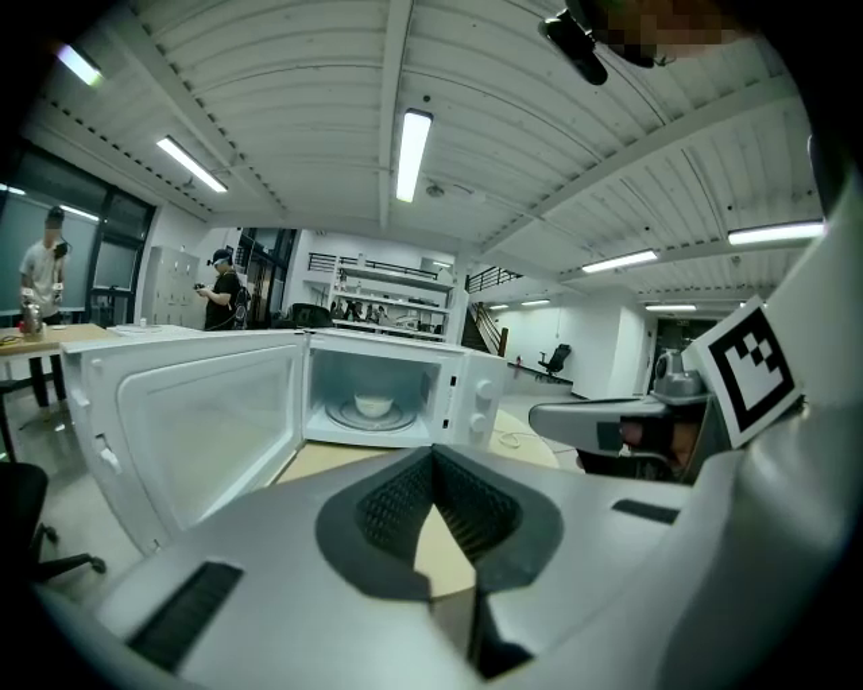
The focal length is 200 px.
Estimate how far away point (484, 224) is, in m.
2.923
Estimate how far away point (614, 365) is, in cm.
354.7
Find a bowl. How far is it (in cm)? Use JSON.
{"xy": [372, 406], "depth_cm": 48.7}
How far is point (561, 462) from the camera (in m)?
1.795
